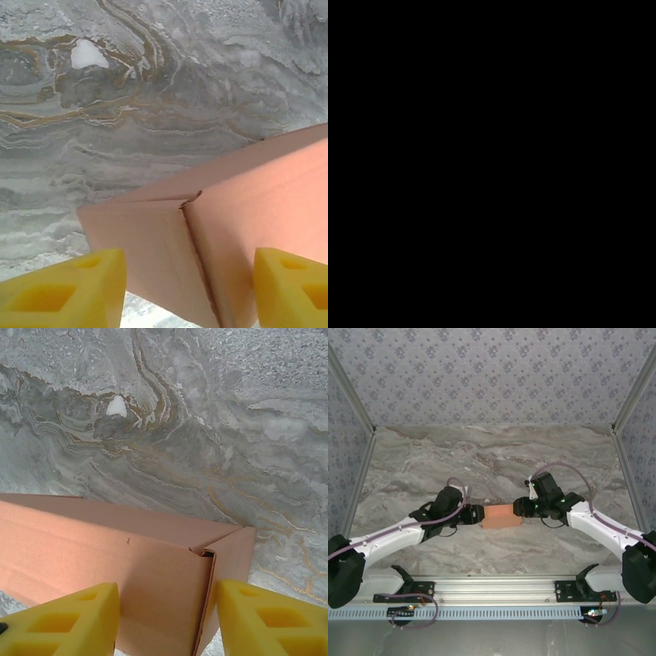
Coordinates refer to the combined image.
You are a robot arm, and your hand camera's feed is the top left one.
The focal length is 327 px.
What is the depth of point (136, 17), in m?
0.209
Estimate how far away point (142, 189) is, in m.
0.172
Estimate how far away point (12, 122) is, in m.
0.160
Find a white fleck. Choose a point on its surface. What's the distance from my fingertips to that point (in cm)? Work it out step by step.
Where the fingertips would meet: pixel (188, 265), depth: about 9.3 cm
White fleck: pixel (86, 54), depth: about 18.7 cm
Ahead = object depth - fingertip depth = 18.7 - 9.3 = 9.4 cm
Right of the fingertips: about -5.7 cm
Down from the fingertips: about -8.6 cm
Total distance = sqrt(ahead^2 + right^2 + down^2) = sqrt(9.4^2 + (-5.7)^2 + (-8.6)^2) = 14.0 cm
